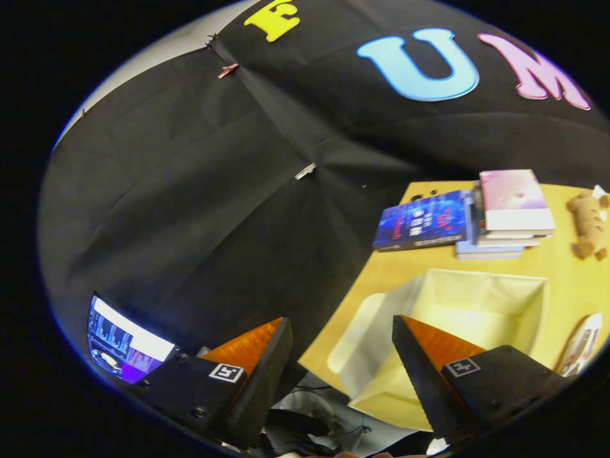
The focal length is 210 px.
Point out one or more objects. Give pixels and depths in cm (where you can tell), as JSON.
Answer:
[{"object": "wooden table", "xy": [572, 280]}, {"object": "pale storage box", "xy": [476, 305], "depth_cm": 26.2}]

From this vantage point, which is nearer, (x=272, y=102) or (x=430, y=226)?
(x=430, y=226)

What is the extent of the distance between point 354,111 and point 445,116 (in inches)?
12.37

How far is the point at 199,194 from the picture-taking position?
2.093ft

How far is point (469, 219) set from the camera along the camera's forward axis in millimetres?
401

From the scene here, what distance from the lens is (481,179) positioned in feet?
1.337

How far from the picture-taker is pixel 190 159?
23.65 inches

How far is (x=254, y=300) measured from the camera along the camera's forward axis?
0.767 m

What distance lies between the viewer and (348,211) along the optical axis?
3.170ft

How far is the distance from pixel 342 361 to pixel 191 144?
866 millimetres

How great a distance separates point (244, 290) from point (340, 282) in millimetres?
493

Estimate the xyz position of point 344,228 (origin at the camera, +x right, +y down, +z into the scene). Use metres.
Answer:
(0.187, -0.006, 0.987)

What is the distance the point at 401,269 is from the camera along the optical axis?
0.514 m

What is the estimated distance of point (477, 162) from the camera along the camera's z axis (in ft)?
1.607

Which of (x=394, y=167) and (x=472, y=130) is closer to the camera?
(x=472, y=130)

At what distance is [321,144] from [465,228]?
25.72 inches

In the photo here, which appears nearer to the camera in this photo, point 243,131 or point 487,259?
point 487,259

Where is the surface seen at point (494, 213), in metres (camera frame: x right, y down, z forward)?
(0.408, -0.047, 0.317)
